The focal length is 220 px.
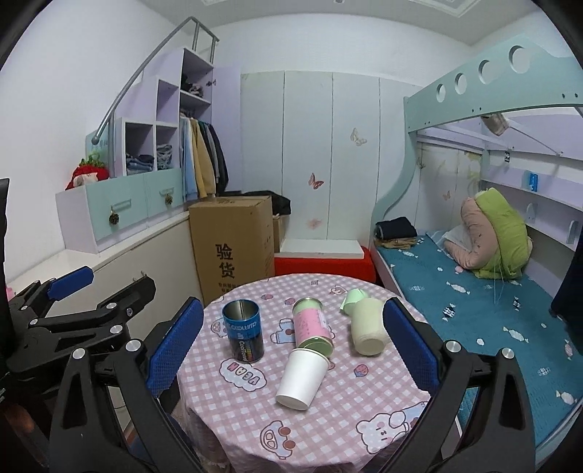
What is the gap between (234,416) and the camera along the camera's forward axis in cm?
26.0

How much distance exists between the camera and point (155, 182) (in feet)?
3.434

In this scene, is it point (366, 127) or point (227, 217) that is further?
point (366, 127)

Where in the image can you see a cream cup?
(368,329)

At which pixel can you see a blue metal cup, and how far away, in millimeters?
[243,335], 349 millimeters

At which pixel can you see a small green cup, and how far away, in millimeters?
(351,299), 496 millimeters

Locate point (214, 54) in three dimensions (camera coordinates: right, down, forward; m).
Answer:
(-0.692, -1.647, 1.440)

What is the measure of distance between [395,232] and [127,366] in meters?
1.764

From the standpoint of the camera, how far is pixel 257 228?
1211 millimetres

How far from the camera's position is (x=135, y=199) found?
91.0 centimetres

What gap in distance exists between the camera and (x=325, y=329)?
39.2 centimetres

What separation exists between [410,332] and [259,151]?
6.136 ft

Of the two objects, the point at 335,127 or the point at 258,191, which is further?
the point at 258,191

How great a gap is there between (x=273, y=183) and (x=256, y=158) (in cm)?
25.7

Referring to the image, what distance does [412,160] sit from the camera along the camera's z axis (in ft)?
5.318

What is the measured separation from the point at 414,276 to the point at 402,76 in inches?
66.41

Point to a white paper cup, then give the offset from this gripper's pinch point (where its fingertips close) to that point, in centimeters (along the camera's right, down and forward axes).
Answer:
[302,378], offset (1.6, 17.7, 15.8)

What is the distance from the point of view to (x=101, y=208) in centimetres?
68.7

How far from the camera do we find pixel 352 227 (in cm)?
190.4

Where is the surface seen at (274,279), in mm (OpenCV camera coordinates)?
(-53, 135, 694)

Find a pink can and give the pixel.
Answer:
[313, 326]

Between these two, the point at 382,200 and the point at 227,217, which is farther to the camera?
the point at 382,200

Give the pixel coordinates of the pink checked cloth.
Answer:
(338, 411)
